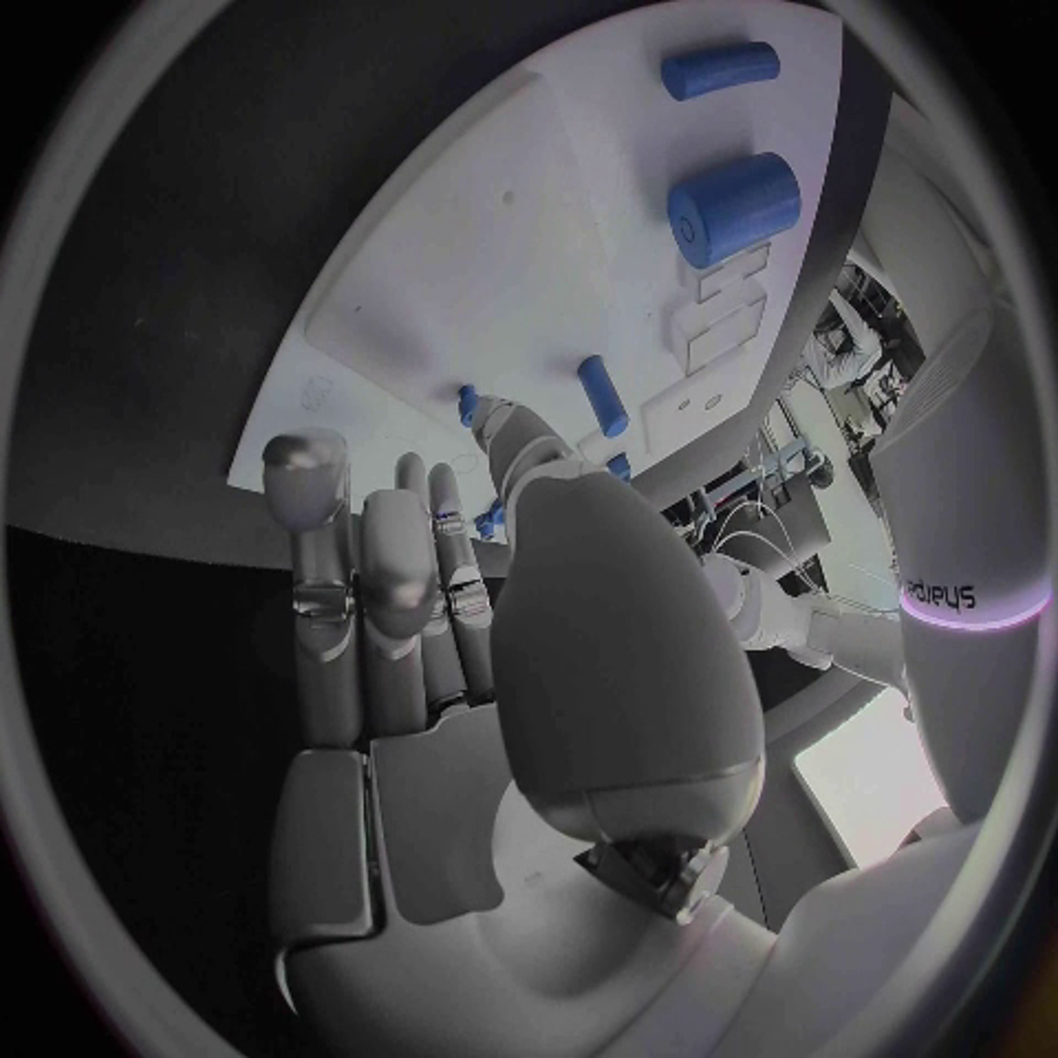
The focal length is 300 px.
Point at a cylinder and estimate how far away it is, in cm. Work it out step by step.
Position in the image: (611, 417)
Opposite edges: (588, 360), (618, 433)
Apparent span = √((618 − 588)² + (433 − 360)²) = 79 px
Real span ≈ 3.9 cm
Depth = focal length × real span ÷ apparent span = 300 × 3.9 ÷ 79 = 14.8 cm
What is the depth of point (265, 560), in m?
0.216
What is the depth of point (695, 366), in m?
0.183
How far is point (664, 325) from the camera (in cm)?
16.8
